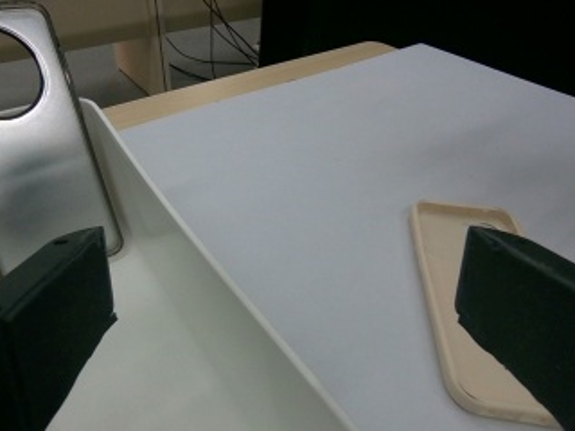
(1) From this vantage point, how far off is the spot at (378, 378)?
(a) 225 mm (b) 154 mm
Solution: (a) 225 mm
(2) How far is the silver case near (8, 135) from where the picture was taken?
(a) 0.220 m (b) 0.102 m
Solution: (a) 0.220 m
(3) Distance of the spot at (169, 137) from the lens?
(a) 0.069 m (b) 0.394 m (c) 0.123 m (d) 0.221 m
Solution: (b) 0.394 m
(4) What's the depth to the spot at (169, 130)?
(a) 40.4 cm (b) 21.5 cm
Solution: (a) 40.4 cm
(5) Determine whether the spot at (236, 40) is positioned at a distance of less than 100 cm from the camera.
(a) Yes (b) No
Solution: (b) No
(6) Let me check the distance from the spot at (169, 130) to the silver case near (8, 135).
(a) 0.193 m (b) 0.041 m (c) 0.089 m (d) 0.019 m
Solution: (a) 0.193 m
